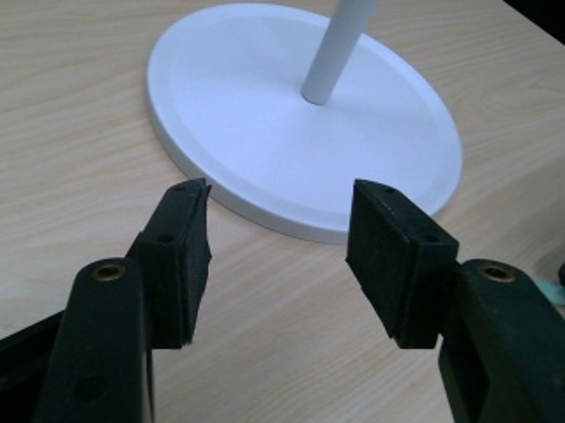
From where the picture was taken, the surface at x=521, y=395 is about 2.1 in away.
From where the picture was taken, the surface at x=518, y=154 is about 12.0 in away.
From where the picture was taken, the surface at x=15, y=87 is about 7.7 in away.
From where the picture was taken, the surface at x=558, y=163 is about 12.3 in away.
From where the picture was taken, the surface at x=230, y=148 is about 8.0 in away.
From where the picture was taken, the surface at x=6, y=386 is about 2.3 in away.
